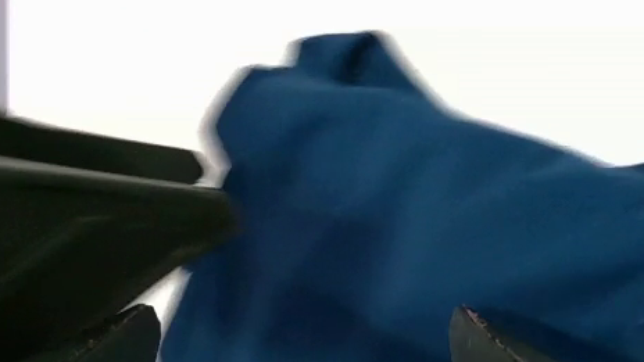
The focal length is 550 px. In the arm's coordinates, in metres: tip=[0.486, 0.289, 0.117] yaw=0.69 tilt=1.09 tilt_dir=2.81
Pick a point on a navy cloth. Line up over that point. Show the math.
Navy cloth: pixel (465, 294)
Where the gripper would land: (423, 304)
Offset right in the image ≈ 0.017 m
Offset up in the image ≈ 0.004 m
Image right, in the arm's axes = (cos(yaw), sin(yaw)) = (cos(0.69), sin(0.69)) = (0.771, 0.637)
Image up, in the arm's axes = (-sin(yaw), cos(yaw)) = (-0.637, 0.771)
Move = offset right × image right + offset up × image up = 0.017 × (0.771, 0.637) + 0.004 × (-0.637, 0.771) = (0.011, 0.014) m
New position = tip + move = (0.486, 0.289) + (0.011, 0.014) = (0.497, 0.303) m
Length of the move = √(0.011² + 0.014²) = 0.018 m
Lined up before the move (within 0.02 m)? 0.018 < 0.02, so yes
